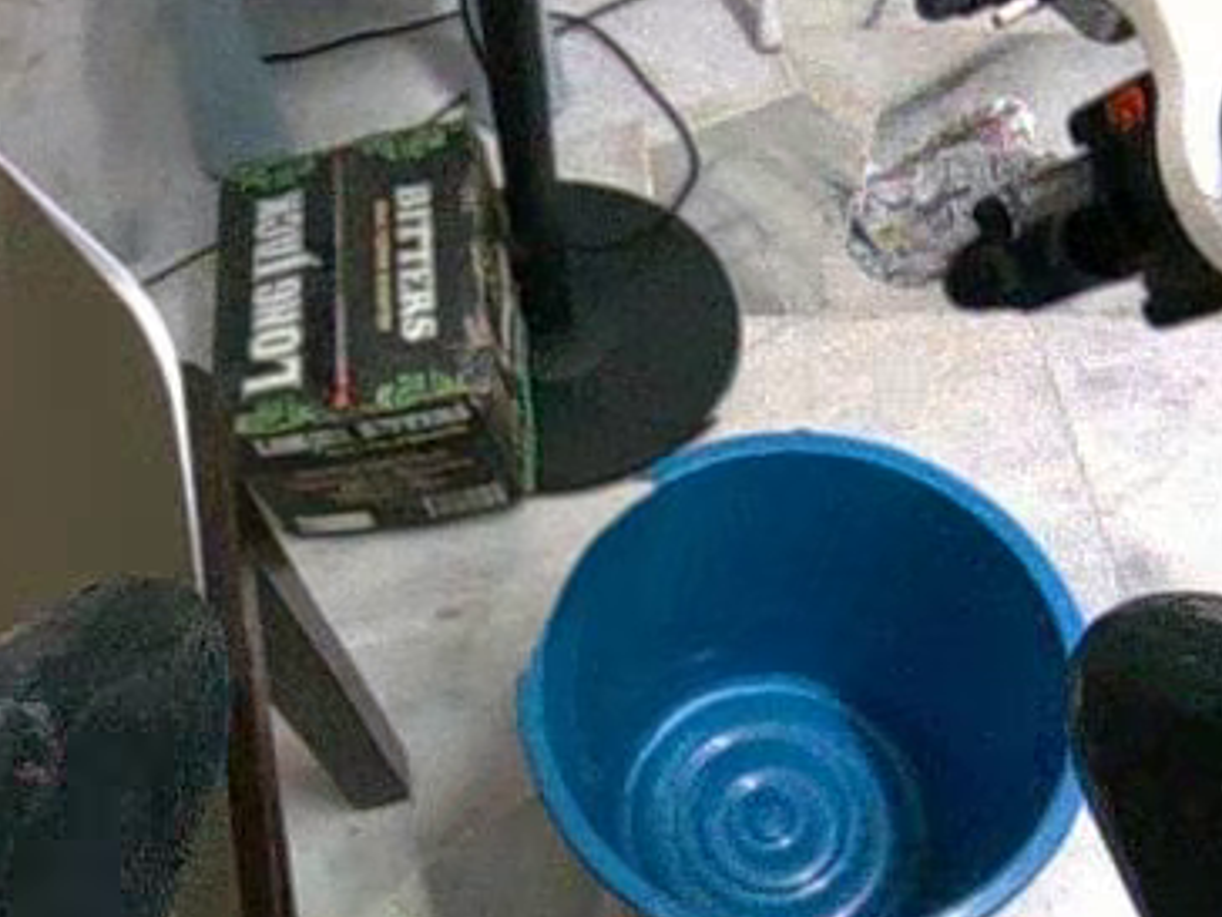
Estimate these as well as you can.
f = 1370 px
Seen from the camera, the bucket located at column 793, row 690 lies at a depth of 86.7 centimetres.
The breadth of the bucket located at column 793, row 690 is about 26.5 centimetres.
